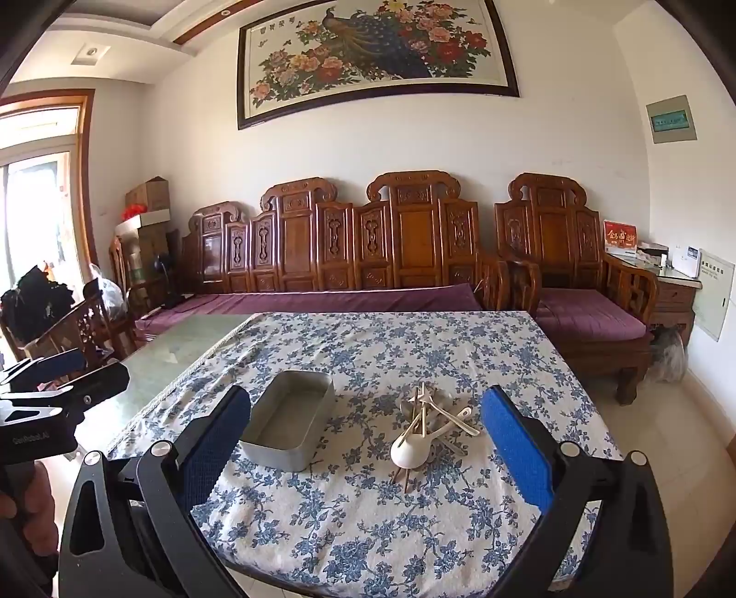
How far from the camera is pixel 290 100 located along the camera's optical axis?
140.6 centimetres

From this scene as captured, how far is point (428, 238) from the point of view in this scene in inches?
58.79

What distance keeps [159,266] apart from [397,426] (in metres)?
2.008

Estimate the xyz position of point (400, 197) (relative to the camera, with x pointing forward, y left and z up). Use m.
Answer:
(1.491, -0.193, 0.634)

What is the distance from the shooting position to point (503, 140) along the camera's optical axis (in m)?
1.275

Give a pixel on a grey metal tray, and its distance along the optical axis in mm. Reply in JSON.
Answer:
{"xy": [295, 453], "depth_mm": 367}

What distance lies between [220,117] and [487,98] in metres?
1.823

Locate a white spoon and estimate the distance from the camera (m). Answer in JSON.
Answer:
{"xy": [407, 451], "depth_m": 0.370}

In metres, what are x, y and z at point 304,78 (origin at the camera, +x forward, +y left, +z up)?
(1.329, 0.397, 1.484)

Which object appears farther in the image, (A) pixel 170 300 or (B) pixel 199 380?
(A) pixel 170 300

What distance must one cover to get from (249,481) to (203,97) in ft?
8.209

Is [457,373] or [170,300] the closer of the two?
[457,373]

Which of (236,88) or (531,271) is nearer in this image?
(531,271)

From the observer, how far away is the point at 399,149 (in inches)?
56.47

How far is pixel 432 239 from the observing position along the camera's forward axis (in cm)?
148.7

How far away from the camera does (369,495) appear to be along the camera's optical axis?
33.8 centimetres

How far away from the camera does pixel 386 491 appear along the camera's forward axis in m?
0.342

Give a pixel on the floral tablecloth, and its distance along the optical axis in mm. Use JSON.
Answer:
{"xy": [368, 520], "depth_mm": 298}

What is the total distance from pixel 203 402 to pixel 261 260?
1.346 metres

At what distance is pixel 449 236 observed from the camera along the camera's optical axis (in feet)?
4.808
